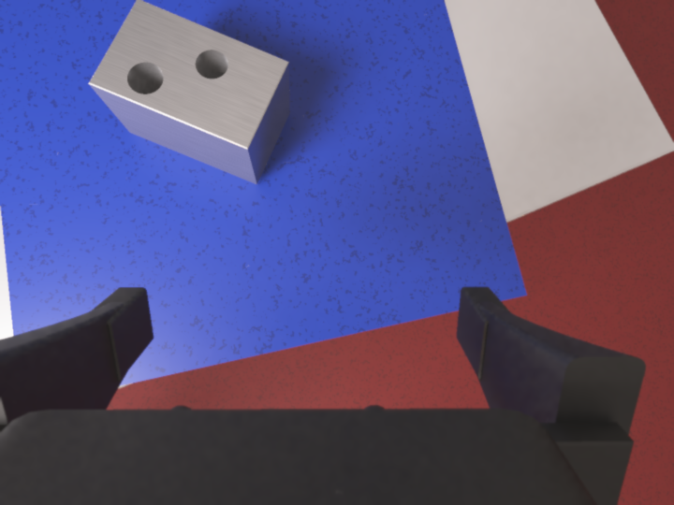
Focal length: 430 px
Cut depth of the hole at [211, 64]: 2.2 centimetres
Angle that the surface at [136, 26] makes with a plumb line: 90°
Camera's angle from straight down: 11°
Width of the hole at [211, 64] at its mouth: 1.8 centimetres
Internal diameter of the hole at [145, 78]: 1.9 centimetres
